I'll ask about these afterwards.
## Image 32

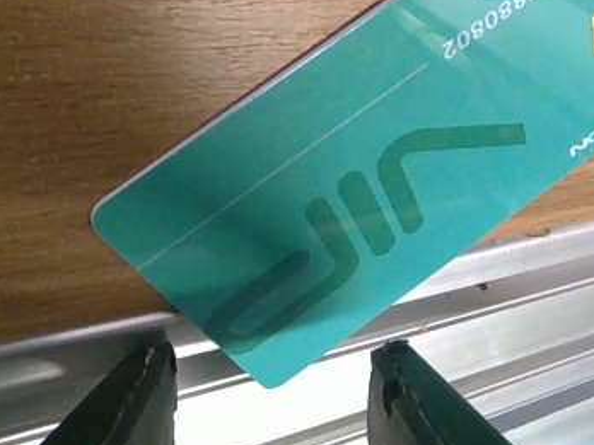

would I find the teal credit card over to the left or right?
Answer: right
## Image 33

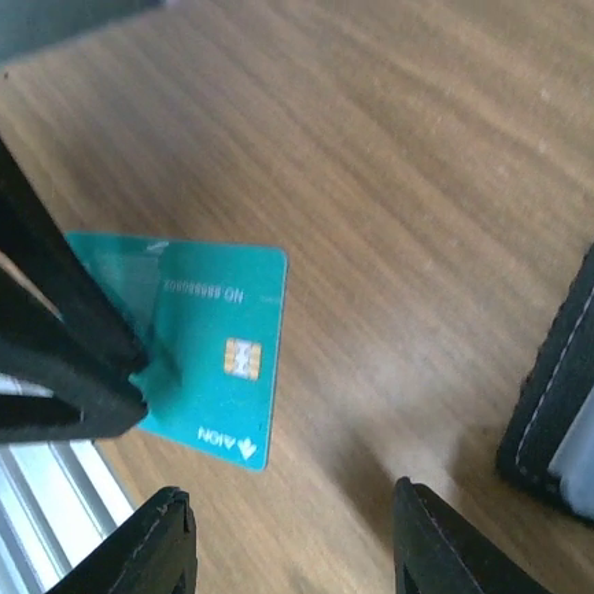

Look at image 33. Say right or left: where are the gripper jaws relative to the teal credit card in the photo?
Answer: right
